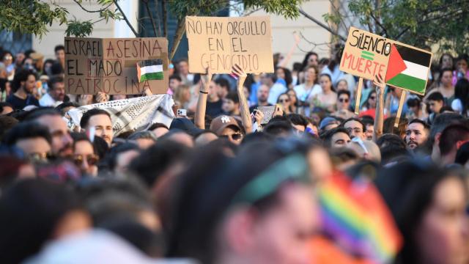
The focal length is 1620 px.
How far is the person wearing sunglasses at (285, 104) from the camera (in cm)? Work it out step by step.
Endpoints: (285, 92), (285, 114)
Physical size ≈ 29.8 cm
Size in pixels = 114 − 92 = 22 px
Distance from the camera = focal length × physical size / size in pixels = 1620 × 29.8 / 22 = 2194.4 cm
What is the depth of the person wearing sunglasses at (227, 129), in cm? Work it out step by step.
Endpoints: (212, 120), (245, 135)
Physical size ≈ 32.2 cm
Size in pixels = √((245 − 212)² + (135 − 120)²) = 36 px
Distance from the camera = focal length × physical size / size in pixels = 1620 × 32.2 / 36 = 1449.0 cm
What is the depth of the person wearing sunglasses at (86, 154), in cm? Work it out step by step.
Endpoints: (83, 133), (86, 175)
Physical size ≈ 26.0 cm
Size in pixels = √((86 − 83)² + (175 − 133)²) = 42 px
Distance from the camera = focal length × physical size / size in pixels = 1620 × 26.0 / 42 = 1002.9 cm
